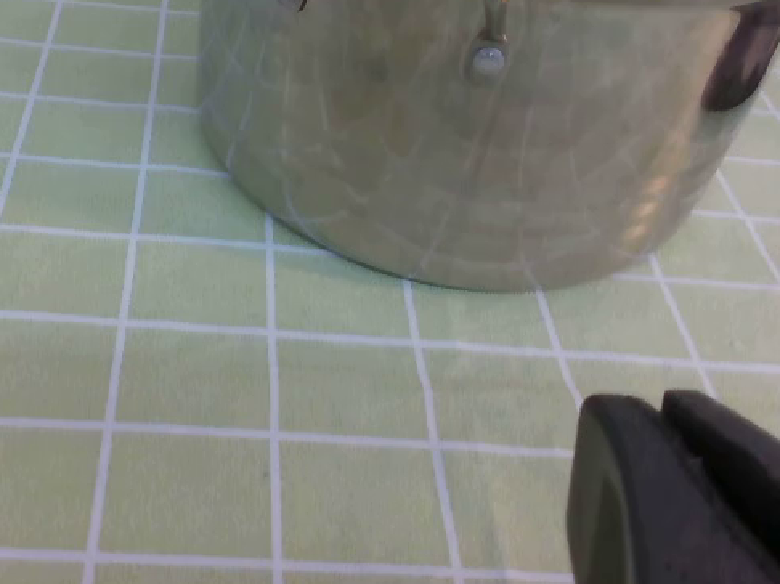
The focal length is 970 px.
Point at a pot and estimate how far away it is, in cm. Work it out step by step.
Location: (472, 159)
Edge pixels: (199, 56), (772, 56)
Size in the image = 772 - 199 = 573 px
Actual size: about 18.6 cm
Depth = focal length * actual size / size in the image = 970 * 18.6 / 573 = 31.5 cm
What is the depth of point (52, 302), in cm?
32.3
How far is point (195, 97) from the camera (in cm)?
42.3
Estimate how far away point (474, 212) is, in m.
0.316
